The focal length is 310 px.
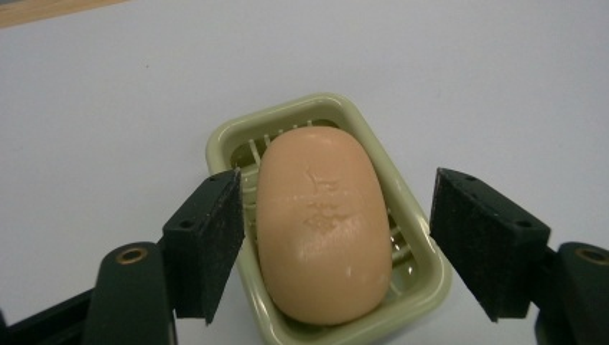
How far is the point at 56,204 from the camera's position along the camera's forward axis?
17.7cm

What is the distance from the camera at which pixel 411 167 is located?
0.19 meters

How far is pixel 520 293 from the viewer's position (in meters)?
0.07

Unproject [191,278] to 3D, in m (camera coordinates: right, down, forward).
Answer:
(-0.024, 0.023, 0.067)

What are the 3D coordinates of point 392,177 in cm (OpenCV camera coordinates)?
(4.2, 0.2, 14.8)

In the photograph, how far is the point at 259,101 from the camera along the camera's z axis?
213 millimetres

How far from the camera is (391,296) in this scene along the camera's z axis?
0.13 metres

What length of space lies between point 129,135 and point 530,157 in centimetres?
25.2

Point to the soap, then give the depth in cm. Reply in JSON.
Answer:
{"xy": [323, 222], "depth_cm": 11.7}

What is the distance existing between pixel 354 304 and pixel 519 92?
0.20 meters

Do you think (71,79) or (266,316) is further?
(71,79)

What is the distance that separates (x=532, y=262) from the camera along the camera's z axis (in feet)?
0.21

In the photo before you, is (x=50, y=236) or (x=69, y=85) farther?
(x=69, y=85)

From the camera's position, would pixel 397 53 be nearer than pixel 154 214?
No

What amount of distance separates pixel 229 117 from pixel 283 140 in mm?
79

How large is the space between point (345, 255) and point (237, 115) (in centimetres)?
13.0

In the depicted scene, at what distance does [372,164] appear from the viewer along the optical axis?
15.7cm

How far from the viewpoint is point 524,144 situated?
0.20 meters
